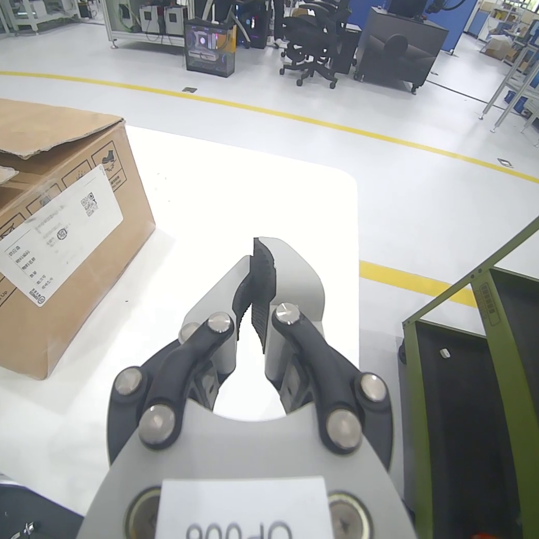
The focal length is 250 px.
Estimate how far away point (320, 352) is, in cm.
7.7
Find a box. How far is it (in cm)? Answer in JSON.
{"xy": [44, 214], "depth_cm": 19.9}
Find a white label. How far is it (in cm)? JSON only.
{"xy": [36, 255], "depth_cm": 20.2}
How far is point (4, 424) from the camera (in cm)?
22.1
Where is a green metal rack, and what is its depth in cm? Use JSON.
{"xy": [514, 380], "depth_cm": 45.8}
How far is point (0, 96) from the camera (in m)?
1.945
